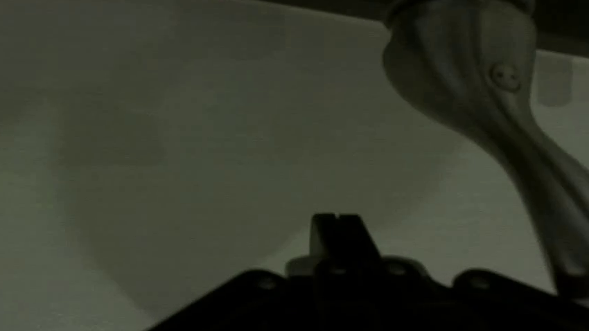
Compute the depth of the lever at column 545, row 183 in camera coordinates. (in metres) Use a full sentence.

The distance between the lens and the lever at column 545, row 183 is 0.127 metres.

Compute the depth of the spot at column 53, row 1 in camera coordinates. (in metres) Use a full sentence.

The distance between the lens and the spot at column 53, row 1 is 0.247 metres.

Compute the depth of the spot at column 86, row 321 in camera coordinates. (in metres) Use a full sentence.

The distance between the lens and the spot at column 86, row 321 is 0.244 metres.

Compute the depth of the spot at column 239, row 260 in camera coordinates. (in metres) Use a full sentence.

The distance between the lens and the spot at column 239, row 260 is 0.267 metres.

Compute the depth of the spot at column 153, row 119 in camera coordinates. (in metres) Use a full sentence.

The distance between the lens and the spot at column 153, row 119 is 0.259 metres.

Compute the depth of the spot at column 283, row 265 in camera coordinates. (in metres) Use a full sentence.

The distance between the lens and the spot at column 283, row 265 is 0.272 metres.

